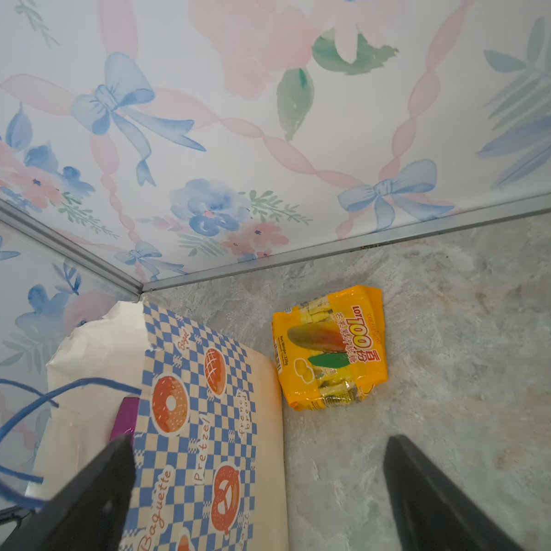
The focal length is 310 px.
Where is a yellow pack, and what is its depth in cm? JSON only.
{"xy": [331, 331], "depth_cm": 44.8}
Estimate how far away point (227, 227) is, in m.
0.613
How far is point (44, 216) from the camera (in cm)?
67.1
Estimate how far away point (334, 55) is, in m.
0.335
